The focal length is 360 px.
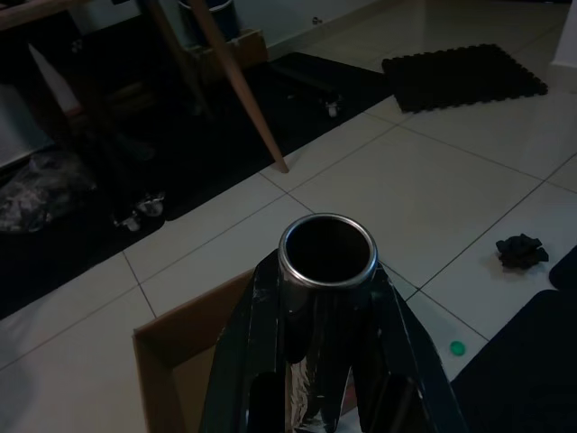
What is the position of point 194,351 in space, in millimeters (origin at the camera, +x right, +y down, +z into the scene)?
(-189, 277, 733)

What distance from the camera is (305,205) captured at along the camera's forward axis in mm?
1011

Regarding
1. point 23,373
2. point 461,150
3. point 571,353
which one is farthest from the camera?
point 461,150

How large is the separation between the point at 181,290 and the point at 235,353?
87.5 cm

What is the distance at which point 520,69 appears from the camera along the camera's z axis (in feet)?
4.258

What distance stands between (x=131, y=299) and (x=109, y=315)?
0.196 feet

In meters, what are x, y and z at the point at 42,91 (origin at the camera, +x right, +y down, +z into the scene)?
(-0.774, -0.398, 1.131)

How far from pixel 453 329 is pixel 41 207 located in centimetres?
124.3

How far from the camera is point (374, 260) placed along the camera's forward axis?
70 millimetres

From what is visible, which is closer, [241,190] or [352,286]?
[352,286]

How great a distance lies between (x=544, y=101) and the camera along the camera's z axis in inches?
44.30

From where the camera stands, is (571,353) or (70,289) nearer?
(571,353)

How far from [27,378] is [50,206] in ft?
1.903

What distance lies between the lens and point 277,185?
1.102 meters

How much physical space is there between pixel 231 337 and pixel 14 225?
4.521 feet

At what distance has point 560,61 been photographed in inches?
44.57

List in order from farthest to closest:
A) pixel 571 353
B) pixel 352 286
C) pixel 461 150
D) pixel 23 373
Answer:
pixel 461 150, pixel 23 373, pixel 571 353, pixel 352 286

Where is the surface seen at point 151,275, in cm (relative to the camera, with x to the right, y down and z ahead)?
(-35.5, 15.6, 94.5)

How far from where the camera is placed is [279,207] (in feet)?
3.373

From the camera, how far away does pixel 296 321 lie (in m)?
0.072

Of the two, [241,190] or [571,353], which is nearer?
[571,353]

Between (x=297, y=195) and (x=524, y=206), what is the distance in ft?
1.888

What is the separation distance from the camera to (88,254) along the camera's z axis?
1.048 metres
